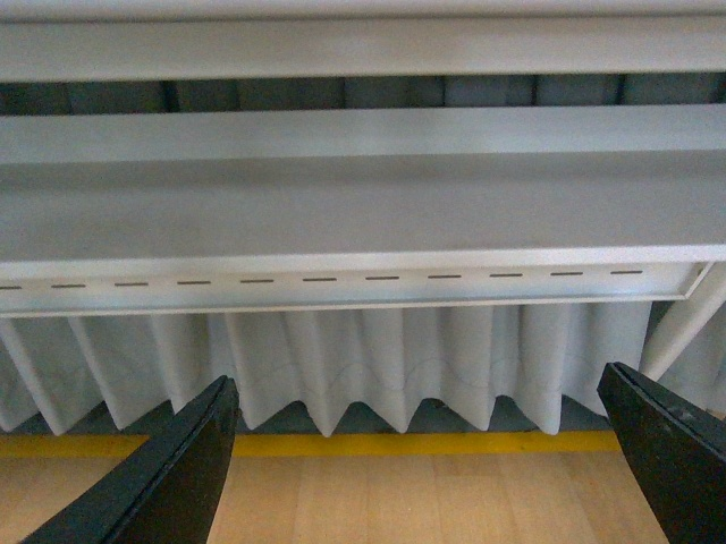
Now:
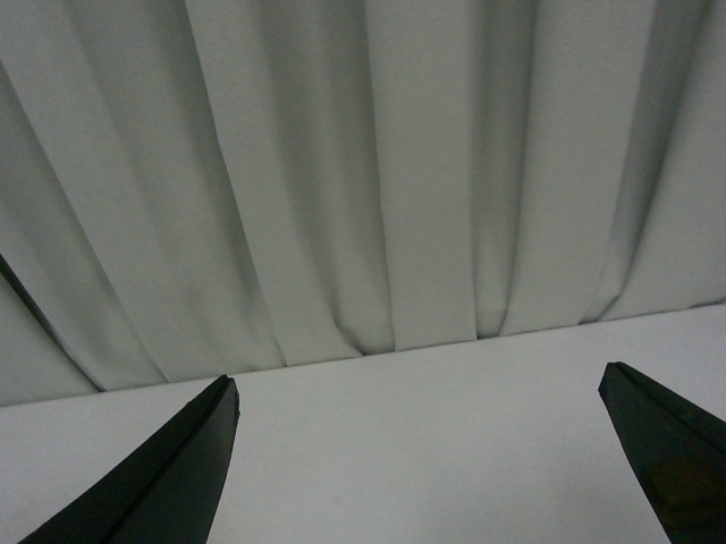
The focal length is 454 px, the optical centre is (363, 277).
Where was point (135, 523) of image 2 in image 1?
on the gripper
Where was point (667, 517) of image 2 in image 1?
on the gripper
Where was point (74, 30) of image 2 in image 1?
out of view
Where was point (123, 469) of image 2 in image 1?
on the gripper
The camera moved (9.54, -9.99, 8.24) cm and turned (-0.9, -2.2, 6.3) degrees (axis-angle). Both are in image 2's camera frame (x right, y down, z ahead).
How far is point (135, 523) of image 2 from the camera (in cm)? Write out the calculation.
Match in image 1: it moves with the camera, so can't triangulate
Depth ≈ 6.9 cm
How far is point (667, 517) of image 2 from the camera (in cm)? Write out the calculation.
Match in image 1: it moves with the camera, so can't triangulate
Depth ≈ 8.0 cm
